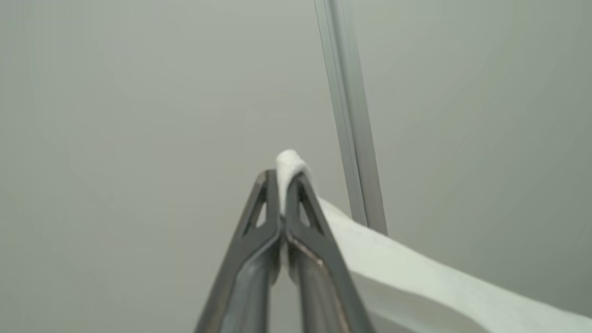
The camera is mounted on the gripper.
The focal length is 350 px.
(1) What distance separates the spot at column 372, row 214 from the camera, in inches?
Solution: 26.7
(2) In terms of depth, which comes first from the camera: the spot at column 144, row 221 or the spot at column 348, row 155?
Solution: spot at column 144, row 221
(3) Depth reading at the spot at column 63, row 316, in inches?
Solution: 20.0
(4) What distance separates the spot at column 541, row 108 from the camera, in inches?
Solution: 31.7
